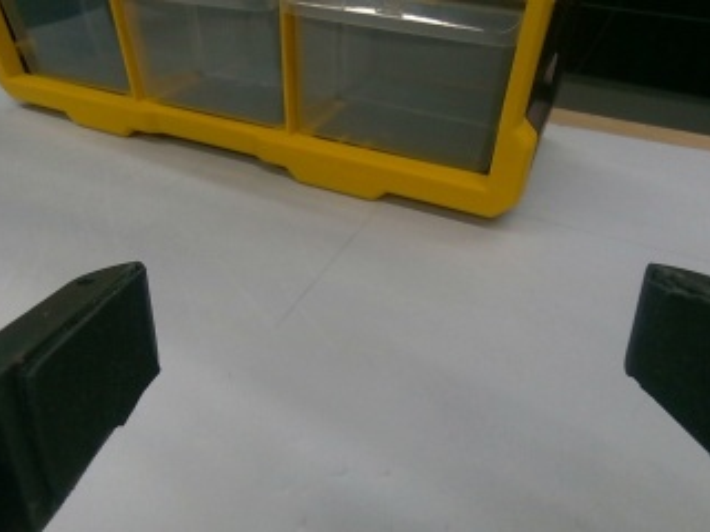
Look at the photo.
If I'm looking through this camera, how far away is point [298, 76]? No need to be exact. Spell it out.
Twenty-six centimetres.
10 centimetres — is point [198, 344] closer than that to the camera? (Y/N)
N.
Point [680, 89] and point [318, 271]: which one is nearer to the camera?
Point [318, 271].
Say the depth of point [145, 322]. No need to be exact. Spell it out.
Nine centimetres.
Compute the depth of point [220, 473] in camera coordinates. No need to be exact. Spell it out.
Fifteen centimetres.
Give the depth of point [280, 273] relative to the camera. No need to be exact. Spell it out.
Twenty-three centimetres.
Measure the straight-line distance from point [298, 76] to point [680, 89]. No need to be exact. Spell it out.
One hundred twenty-nine centimetres.
